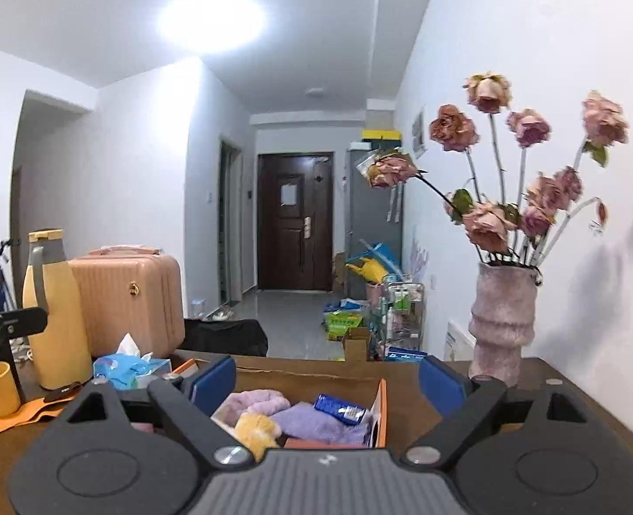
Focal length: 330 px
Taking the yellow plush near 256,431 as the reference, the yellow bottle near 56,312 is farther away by 0.12 metres.
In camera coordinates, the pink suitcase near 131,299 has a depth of 0.58 metres.
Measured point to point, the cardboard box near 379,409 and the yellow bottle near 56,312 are 0.59 metres apart.
